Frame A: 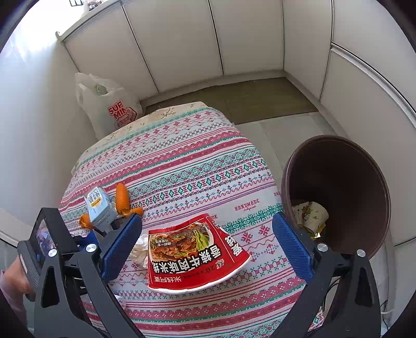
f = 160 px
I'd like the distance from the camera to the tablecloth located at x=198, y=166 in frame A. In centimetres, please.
31.0 cm
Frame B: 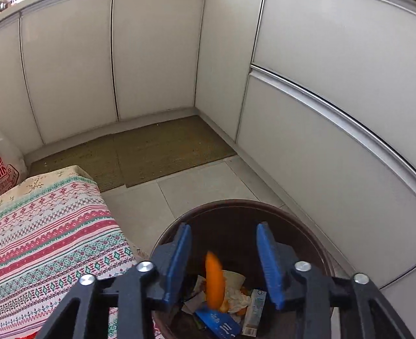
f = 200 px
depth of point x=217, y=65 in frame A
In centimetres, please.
77.5 cm
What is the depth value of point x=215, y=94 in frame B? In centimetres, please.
82.3 cm
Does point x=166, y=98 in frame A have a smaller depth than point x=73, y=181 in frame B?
no
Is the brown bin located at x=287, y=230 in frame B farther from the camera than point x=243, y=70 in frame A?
no
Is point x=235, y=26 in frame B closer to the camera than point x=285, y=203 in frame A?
no
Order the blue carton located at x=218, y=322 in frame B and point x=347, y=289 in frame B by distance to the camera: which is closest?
point x=347, y=289 in frame B
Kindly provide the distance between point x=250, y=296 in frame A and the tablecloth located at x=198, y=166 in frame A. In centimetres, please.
24.9 cm
